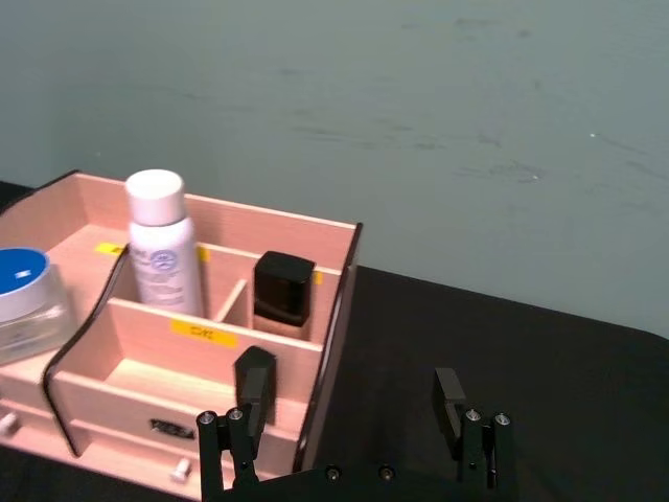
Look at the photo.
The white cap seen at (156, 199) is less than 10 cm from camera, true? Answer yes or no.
No.
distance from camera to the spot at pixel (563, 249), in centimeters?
Approx. 47.9 cm.
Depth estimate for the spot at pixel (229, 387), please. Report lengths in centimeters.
Approx. 31.2 cm.
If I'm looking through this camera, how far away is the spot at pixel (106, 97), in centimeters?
Approx. 51.8 cm.
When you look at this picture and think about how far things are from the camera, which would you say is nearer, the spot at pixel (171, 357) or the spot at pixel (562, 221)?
The spot at pixel (171, 357).
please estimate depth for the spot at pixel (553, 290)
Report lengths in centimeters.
Approx. 51.1 cm.
